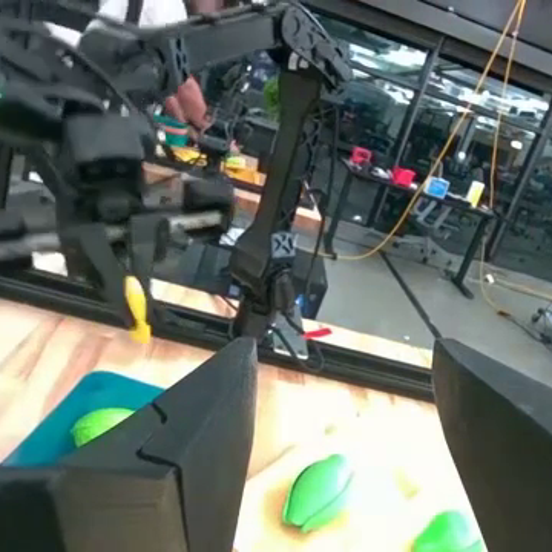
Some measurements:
[request] In the camera's view, shifting the gripper which way, left or right, would widen the sideways gap to the tupperware?
[reply] Right
[request] From the camera's perspective, should a hand pushing the tupperware sideways toward the gripper start on its right or left side?
[reply] Left
[request] If air were blown at the banana from the photo's middle outward, which way would the banana be pushed, left or right?
[reply] Left
